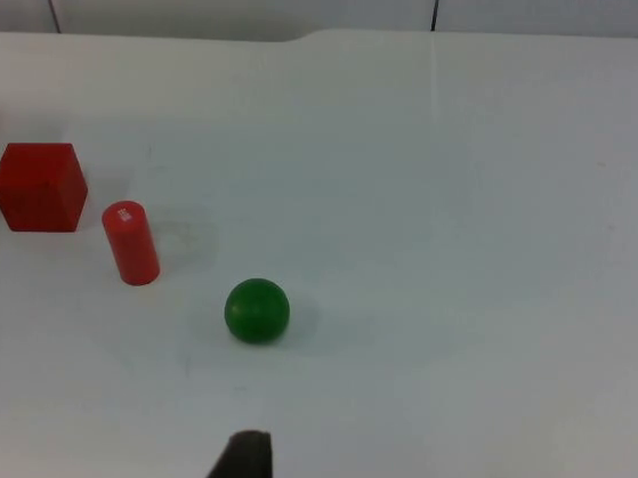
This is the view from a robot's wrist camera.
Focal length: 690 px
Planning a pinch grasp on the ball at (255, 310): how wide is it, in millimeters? 43 mm
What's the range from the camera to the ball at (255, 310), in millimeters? 456 mm
